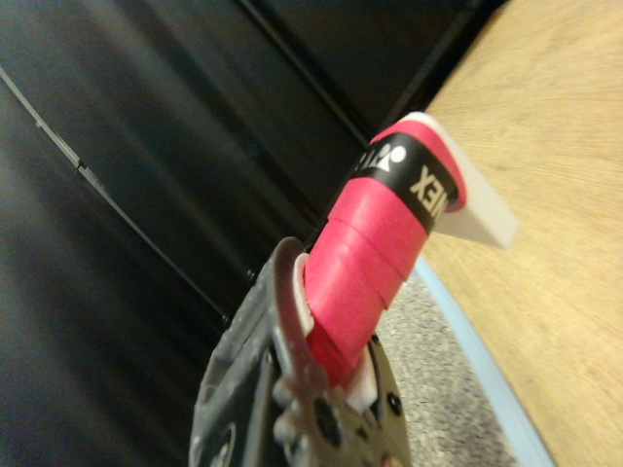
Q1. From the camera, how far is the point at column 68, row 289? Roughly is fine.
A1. roughly 63 cm

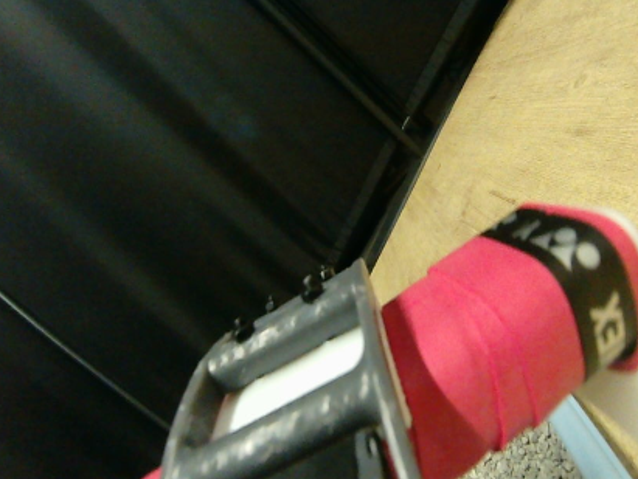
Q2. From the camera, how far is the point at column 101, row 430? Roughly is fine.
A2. roughly 67 cm

